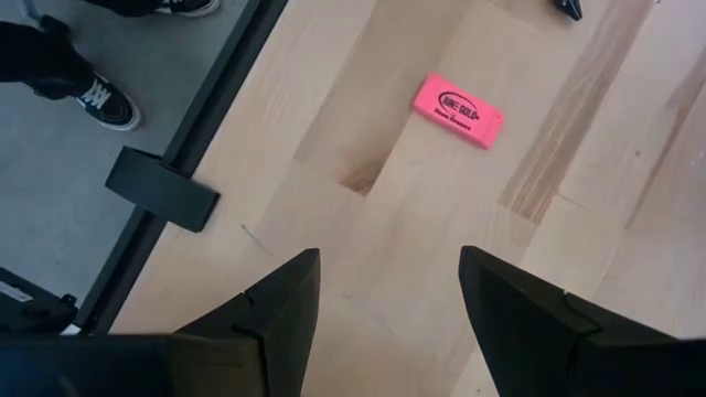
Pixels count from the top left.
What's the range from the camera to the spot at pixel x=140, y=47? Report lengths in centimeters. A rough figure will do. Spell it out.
one hundred two centimetres
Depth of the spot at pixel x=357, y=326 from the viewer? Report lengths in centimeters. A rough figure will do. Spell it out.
twenty centimetres
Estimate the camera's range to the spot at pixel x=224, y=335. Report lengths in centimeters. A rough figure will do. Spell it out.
six centimetres
